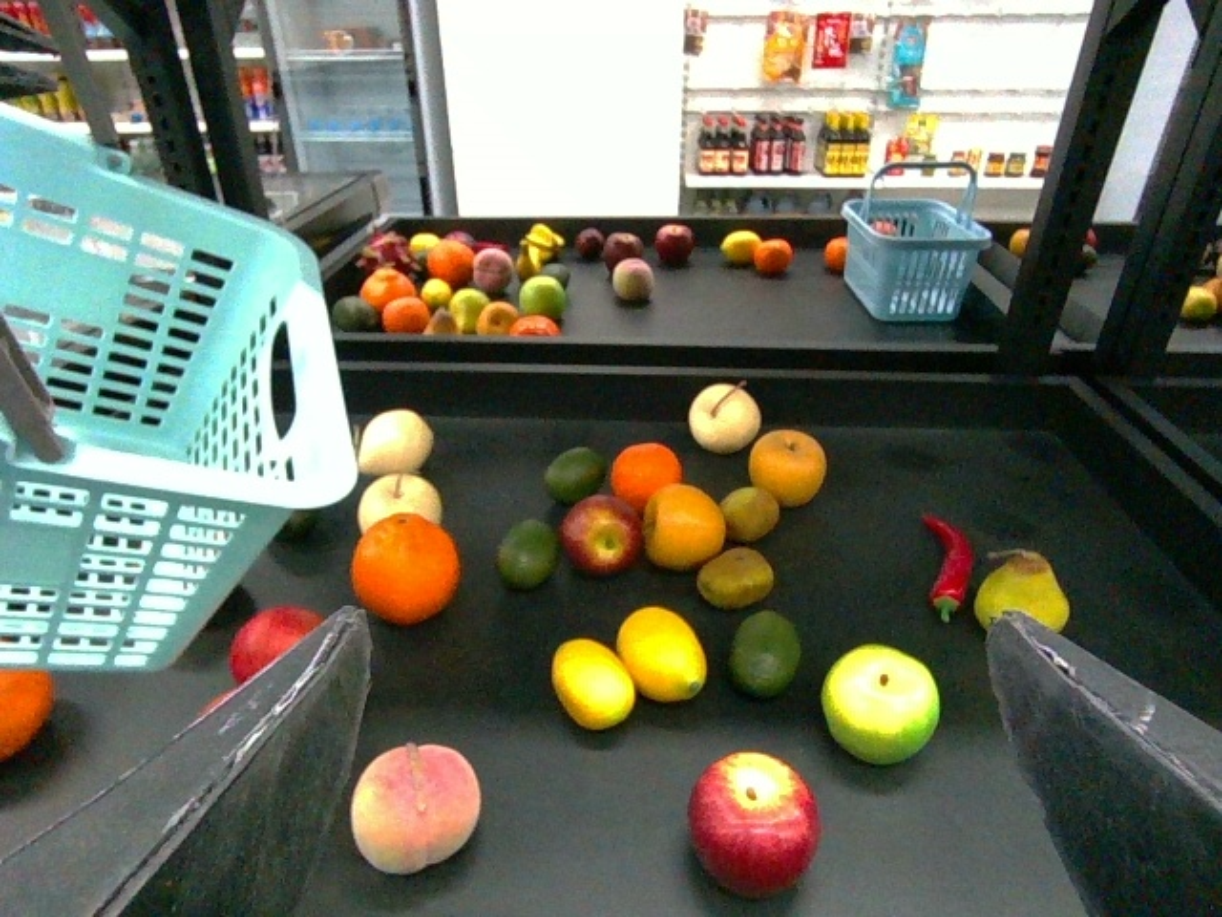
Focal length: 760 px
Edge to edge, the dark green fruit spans 0.057 meters.
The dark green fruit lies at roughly 0.616 meters from the camera.
